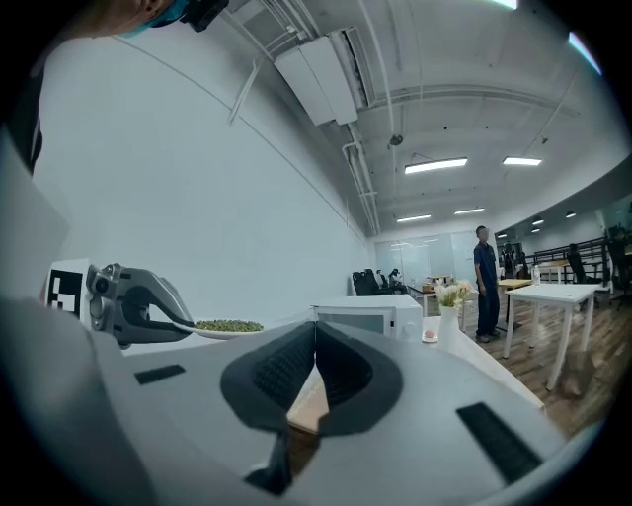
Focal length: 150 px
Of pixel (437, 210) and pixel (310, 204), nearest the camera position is pixel (310, 204).
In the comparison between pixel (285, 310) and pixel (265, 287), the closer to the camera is pixel (265, 287).
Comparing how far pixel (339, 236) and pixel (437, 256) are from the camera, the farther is pixel (437, 256).
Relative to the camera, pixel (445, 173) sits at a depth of 2.99 m.
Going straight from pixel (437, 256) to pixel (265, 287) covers 5.61 m.
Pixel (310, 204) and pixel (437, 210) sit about 5.41 m from each other.
